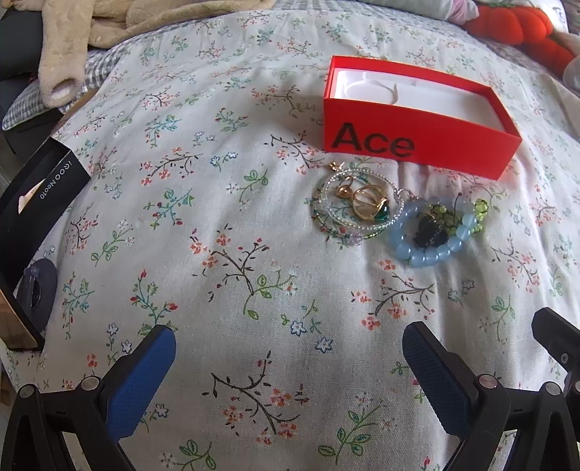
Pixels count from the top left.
Any idea how far the floral bedspread at column 225, row 261 is from the red Ace box at column 417, row 145?
Options: 18.1 centimetres | 26.3 centimetres
18.1 centimetres
Any idea how far the spot at pixel column 380, row 119 is from the spot at pixel column 457, row 119?
Options: 4.5 centimetres | 6.4 centimetres | 3.1 centimetres
6.4 centimetres
Any idea how far the spot at pixel column 353, row 175 is from the spot at pixel column 483, row 346?
Options: 35.6 centimetres | 16.3 centimetres
16.3 centimetres
